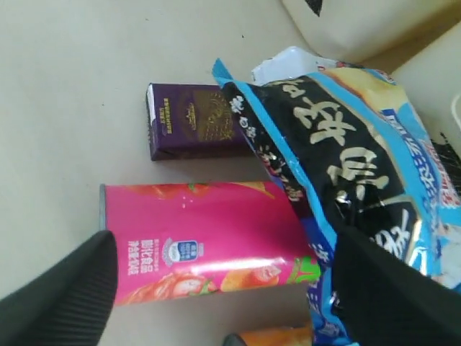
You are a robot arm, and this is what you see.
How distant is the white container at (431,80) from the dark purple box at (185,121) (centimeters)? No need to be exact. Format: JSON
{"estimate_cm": 18}
